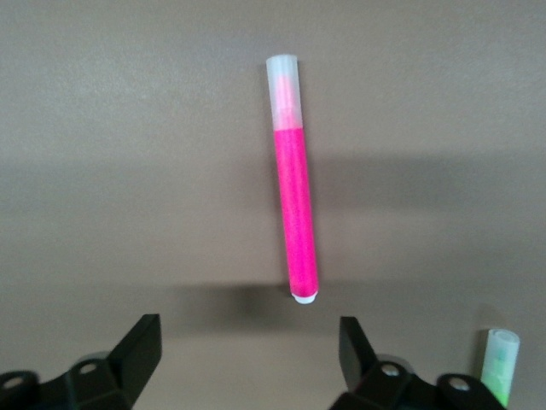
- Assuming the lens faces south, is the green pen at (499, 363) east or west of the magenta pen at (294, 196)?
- West.
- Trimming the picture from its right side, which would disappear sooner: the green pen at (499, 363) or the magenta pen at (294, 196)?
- The green pen.
